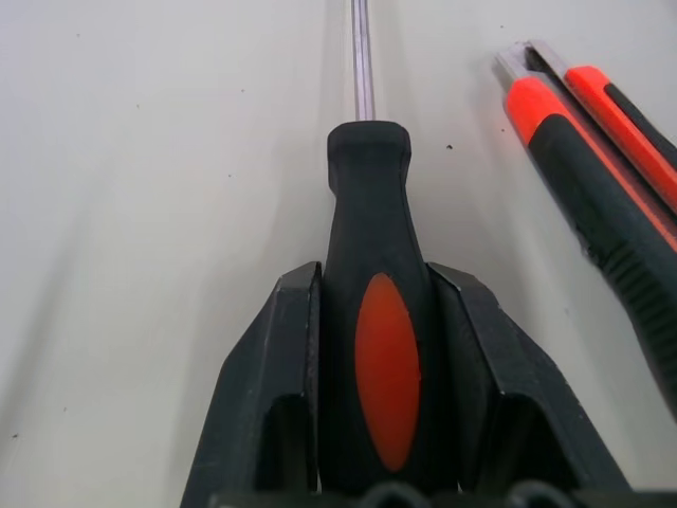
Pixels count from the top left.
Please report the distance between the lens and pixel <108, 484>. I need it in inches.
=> Roughly 3.2 in.
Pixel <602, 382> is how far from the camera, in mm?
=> Somewhere near 91 mm.
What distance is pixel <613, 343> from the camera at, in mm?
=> Depth: 95 mm.
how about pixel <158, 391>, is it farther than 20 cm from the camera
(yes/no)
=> no
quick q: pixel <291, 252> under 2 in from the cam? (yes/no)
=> no
